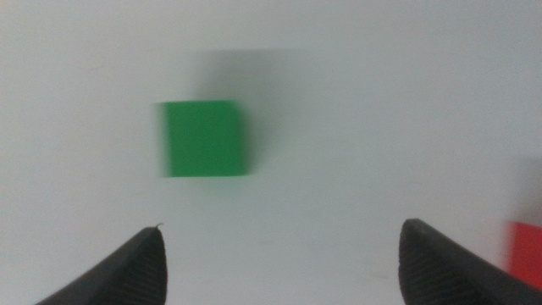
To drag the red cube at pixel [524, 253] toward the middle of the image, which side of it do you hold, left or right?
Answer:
left
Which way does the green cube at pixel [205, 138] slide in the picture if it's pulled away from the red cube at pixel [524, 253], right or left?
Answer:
left
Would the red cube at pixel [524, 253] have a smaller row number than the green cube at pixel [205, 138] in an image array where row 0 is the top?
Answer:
no
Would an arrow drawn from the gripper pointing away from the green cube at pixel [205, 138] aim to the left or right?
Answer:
right
